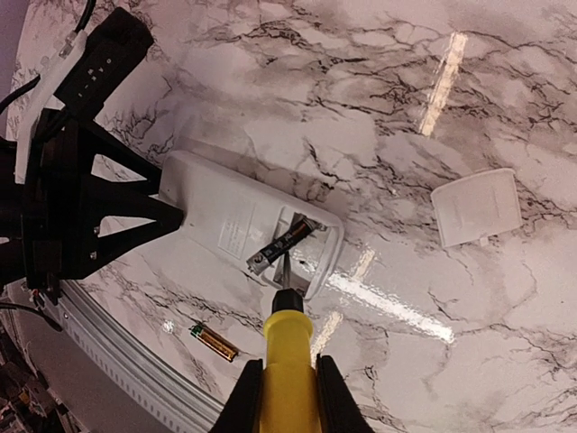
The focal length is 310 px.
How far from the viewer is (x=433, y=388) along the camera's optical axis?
0.174m

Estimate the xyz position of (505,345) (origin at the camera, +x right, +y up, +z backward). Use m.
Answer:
(0.142, -0.083, -0.150)

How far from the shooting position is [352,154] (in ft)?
0.554

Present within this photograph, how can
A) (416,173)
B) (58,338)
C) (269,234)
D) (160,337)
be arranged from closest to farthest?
(416,173) < (269,234) < (160,337) < (58,338)

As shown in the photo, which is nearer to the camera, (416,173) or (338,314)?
(416,173)

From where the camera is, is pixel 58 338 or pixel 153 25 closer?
pixel 153 25

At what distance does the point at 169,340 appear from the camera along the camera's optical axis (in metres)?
0.269

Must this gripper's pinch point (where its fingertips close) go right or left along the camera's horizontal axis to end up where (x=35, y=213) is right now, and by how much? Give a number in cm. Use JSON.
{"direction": "left", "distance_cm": 11.2}

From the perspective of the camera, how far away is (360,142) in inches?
6.53

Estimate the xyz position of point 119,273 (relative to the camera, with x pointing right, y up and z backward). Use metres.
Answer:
(-0.163, -0.060, -0.280)

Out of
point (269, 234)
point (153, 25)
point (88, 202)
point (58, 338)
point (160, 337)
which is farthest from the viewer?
point (58, 338)

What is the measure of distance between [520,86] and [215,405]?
35.4 centimetres

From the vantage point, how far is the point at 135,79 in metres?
0.223

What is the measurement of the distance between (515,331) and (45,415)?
8.488ft

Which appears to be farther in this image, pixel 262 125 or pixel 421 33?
pixel 262 125

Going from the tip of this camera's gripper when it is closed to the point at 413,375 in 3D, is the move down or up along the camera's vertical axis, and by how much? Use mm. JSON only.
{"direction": "down", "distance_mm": 58}

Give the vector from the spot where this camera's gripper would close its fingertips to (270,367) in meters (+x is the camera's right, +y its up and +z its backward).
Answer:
(-0.006, 0.005, 0.007)

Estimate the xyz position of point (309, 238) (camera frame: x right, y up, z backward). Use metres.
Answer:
(0.015, -0.013, -0.169)

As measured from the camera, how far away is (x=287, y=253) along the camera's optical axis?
17.2 cm

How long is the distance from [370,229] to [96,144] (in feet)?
0.584

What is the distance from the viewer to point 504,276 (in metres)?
0.145

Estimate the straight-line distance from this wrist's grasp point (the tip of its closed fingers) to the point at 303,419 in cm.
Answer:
2.6

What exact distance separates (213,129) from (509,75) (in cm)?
18.6

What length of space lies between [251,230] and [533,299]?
0.585 ft

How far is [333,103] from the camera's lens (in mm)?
167

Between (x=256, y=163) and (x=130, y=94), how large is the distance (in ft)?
0.447

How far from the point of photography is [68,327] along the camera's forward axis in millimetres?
375
